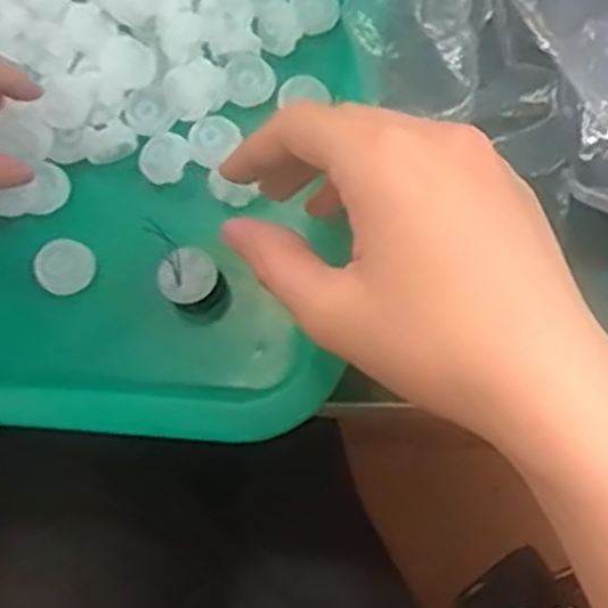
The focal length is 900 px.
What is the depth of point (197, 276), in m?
0.328
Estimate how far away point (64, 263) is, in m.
0.342
